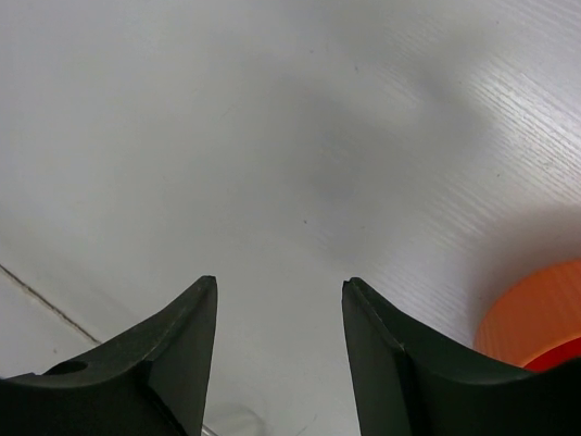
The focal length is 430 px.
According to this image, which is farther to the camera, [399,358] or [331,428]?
[331,428]

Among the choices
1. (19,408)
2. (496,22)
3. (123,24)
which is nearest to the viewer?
(19,408)

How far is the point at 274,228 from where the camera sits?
315 mm

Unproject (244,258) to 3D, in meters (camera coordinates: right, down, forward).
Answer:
(-0.035, 0.031, 0.330)

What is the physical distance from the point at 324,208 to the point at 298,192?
21mm

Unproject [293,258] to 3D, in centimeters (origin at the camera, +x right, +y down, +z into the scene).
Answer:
(0.2, 3.0, 31.7)

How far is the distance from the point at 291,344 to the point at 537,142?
223mm

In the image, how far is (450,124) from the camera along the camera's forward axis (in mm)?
256

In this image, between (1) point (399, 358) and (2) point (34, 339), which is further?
(2) point (34, 339)

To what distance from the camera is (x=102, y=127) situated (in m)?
0.337

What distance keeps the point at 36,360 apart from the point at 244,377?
243 mm

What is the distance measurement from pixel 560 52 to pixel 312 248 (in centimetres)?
18.8

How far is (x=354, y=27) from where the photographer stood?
25.7 cm

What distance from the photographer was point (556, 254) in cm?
25.8

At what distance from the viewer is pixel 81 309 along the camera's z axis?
40.6cm

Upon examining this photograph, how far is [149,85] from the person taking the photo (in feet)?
1.025

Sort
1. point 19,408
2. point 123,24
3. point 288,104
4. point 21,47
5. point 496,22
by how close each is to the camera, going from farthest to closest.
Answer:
point 21,47, point 123,24, point 288,104, point 496,22, point 19,408

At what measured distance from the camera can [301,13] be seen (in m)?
0.264

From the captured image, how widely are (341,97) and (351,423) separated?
0.839 ft

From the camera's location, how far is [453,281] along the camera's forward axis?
0.284 metres

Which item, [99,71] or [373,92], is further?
[99,71]

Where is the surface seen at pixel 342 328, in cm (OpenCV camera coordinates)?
(3.9, 8.4, 32.2)

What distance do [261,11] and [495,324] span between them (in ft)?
0.773
